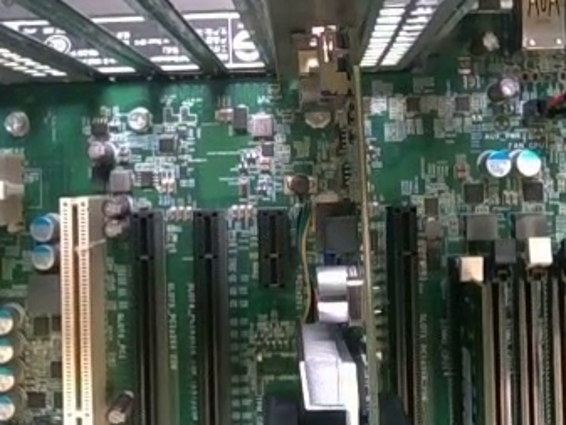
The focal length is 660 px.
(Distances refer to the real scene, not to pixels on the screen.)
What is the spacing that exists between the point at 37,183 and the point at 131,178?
0.032 metres

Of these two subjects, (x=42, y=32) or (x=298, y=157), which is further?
(x=298, y=157)

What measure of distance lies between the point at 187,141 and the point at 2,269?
0.075 meters

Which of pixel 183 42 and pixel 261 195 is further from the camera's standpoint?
pixel 261 195

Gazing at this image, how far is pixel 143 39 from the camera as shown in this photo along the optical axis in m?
0.163

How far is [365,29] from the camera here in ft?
0.476

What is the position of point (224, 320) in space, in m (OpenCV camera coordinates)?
(-0.019, 0.034, 0.217)

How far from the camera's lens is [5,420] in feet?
0.722

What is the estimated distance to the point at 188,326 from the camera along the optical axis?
0.219m

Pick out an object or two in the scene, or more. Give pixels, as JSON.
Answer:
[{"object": "gpu", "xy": [336, 272]}]

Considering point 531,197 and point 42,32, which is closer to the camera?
point 42,32

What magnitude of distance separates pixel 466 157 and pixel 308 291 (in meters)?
0.066

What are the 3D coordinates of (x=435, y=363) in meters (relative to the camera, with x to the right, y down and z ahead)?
(0.049, 0.048, 0.216)

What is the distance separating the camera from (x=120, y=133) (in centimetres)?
21.8

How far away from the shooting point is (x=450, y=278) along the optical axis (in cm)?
21.4

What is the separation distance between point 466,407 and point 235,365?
0.074 metres

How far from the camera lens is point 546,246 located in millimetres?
194

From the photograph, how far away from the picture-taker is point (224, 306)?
8.52 inches
